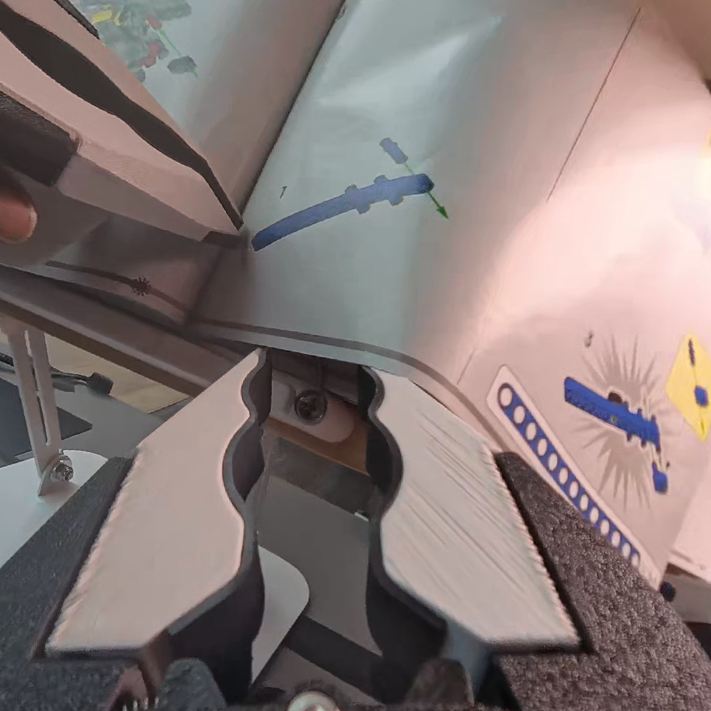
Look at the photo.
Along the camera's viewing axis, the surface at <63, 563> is 6.7 cm out.
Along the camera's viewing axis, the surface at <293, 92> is 20.5 cm out.
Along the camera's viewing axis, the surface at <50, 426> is 29.0 cm out.
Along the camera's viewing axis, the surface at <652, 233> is 21.0 cm out.
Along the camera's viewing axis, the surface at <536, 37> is 18.9 cm out.
